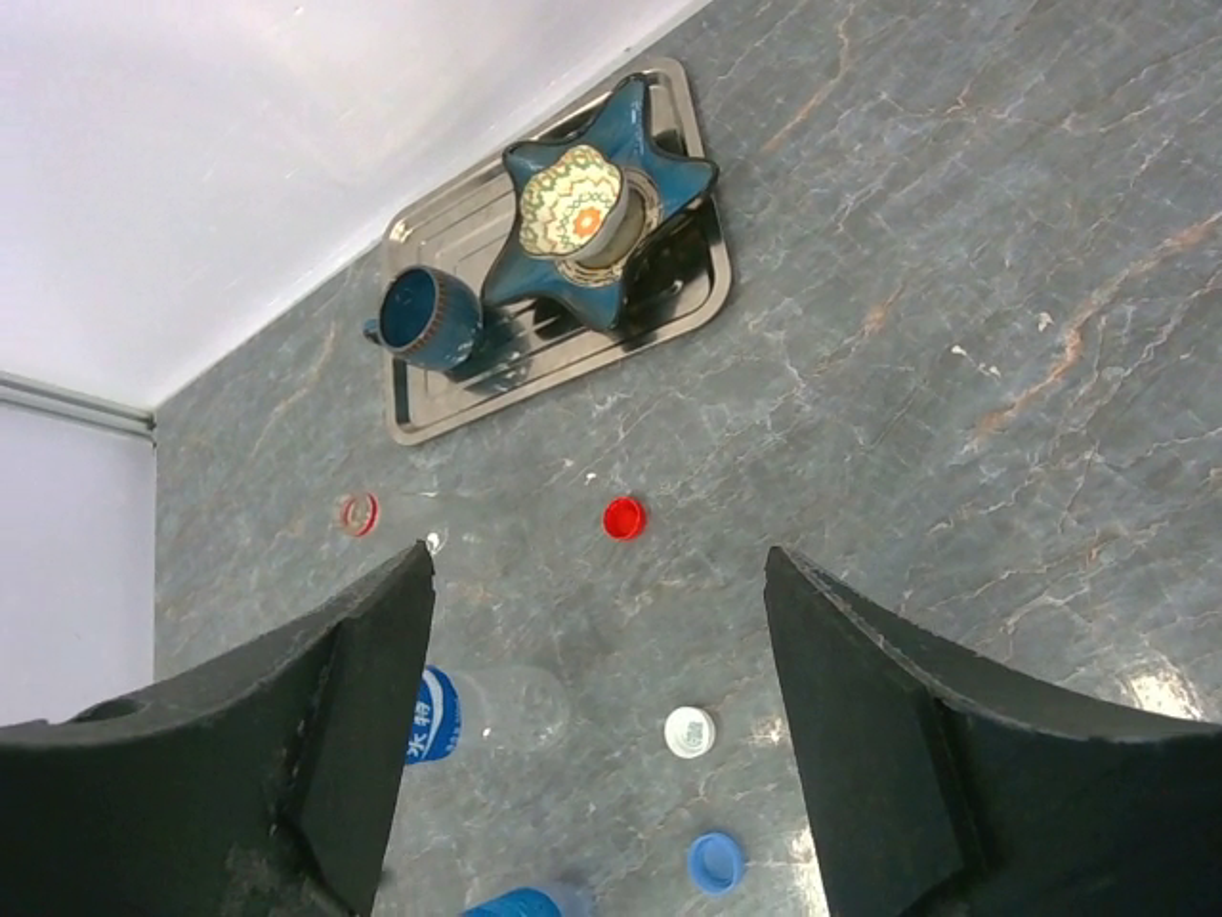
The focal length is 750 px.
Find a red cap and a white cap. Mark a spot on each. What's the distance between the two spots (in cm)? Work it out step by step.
Red cap: at (625, 514), depth ≈ 54.1 cm
White cap: at (690, 730), depth ≈ 48.1 cm
Offset in the image plane ≈ 14.1 cm
Depth offset = 54.1 - 48.1 = 6.0 cm
Total distance = √(offset in the image plane² + depth offset²) = √(14.1² + 6.0²) = 15.3 cm
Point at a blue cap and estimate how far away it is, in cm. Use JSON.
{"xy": [715, 858], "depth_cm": 45.5}
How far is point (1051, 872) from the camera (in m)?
0.058
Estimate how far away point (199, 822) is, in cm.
6.2
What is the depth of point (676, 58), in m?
0.624
